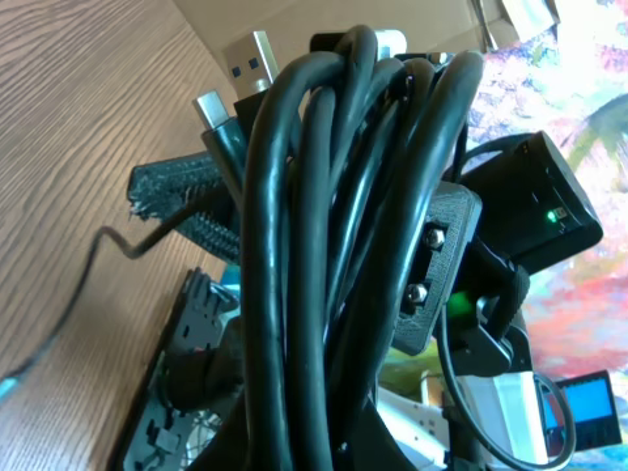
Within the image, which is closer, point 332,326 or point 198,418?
point 332,326

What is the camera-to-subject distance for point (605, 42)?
0.691m

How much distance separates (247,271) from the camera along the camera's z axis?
7.0cm

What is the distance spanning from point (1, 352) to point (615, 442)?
1.784 m

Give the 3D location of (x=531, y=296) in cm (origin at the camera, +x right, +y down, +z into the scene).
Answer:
(60.4, 16.9, 117.4)

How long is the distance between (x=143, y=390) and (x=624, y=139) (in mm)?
928

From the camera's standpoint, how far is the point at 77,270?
1.402 feet

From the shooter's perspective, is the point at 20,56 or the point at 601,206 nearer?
the point at 20,56

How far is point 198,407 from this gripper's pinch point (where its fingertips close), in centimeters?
36.2

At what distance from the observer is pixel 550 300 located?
1176mm

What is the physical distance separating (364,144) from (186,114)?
0.623 metres

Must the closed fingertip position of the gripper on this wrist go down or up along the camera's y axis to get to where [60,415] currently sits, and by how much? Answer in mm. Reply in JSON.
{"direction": "down", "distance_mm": 127}

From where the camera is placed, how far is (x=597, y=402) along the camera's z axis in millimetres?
1279

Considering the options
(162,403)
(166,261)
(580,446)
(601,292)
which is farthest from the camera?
(580,446)

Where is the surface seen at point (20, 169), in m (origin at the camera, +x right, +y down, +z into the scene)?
(-0.281, -0.063, 0.403)

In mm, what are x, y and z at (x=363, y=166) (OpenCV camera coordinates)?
(10, -14, 87)

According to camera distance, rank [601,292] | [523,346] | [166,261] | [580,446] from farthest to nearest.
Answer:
[580,446]
[601,292]
[166,261]
[523,346]

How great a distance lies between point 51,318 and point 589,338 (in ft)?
4.689

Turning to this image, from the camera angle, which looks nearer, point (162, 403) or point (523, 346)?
point (523, 346)

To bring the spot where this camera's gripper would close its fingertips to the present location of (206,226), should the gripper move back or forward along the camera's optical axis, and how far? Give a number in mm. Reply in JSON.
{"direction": "forward", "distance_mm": 109}

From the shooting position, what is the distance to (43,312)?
0.387 m

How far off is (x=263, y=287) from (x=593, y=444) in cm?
184.4

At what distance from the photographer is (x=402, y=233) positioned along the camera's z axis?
0.243 ft

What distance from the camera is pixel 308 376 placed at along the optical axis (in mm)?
68

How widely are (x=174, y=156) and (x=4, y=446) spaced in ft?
1.282

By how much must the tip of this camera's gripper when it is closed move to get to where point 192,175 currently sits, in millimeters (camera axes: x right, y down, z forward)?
(-53, -61, 96)

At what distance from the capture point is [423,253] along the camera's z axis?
0.522 ft
